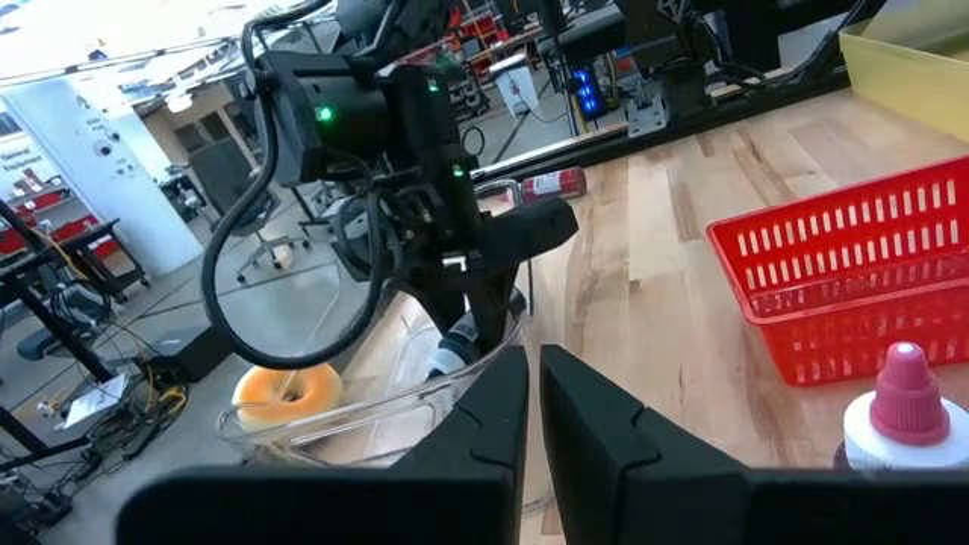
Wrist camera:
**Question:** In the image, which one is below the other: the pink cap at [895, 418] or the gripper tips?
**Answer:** the pink cap at [895, 418]

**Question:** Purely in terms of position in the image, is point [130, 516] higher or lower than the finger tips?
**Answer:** lower

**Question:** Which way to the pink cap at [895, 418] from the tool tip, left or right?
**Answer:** right

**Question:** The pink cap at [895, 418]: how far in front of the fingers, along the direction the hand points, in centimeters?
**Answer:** about 1.4 centimeters

